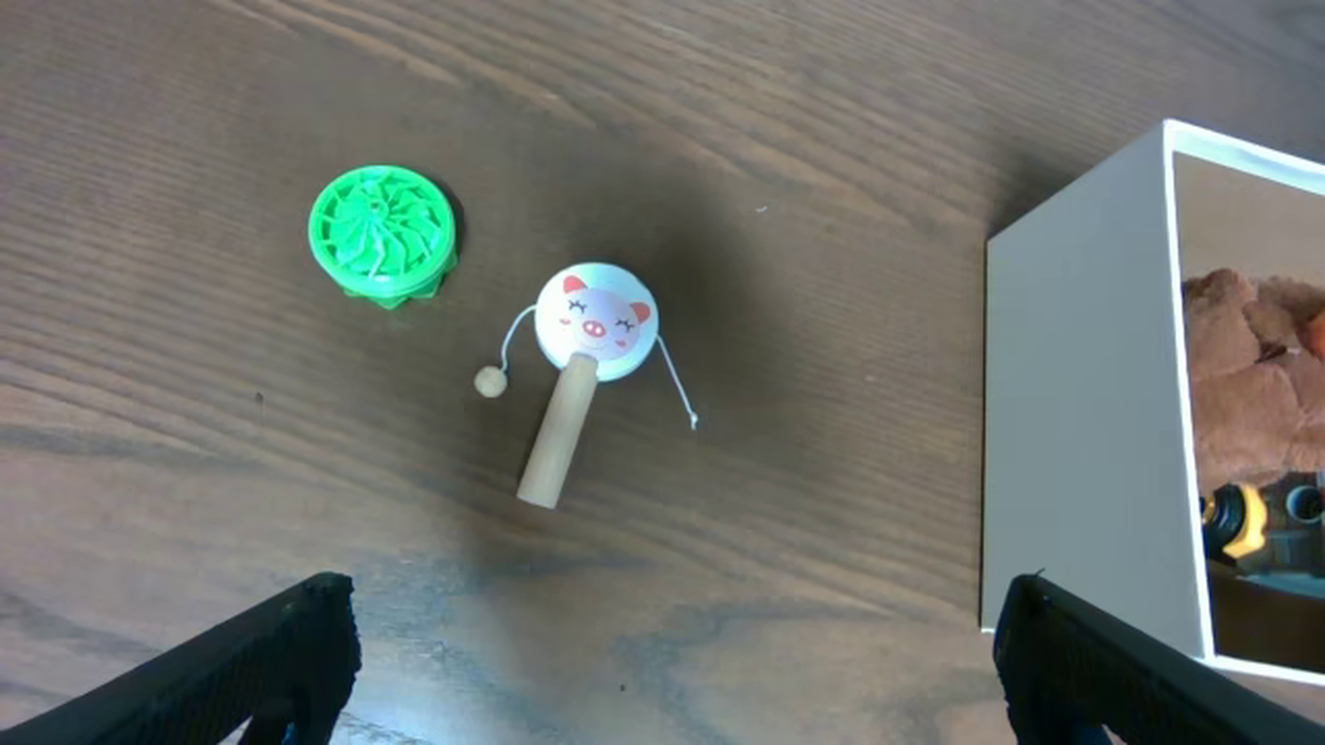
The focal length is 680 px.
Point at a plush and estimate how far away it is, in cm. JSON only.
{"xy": [1253, 319], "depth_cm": 25.3}
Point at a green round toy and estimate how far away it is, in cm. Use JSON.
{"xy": [379, 220], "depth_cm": 24.7}
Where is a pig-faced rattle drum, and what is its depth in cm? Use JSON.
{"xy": [595, 311], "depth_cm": 27.2}
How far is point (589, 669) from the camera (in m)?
0.246
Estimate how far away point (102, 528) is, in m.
0.226
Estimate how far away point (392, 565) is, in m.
0.241
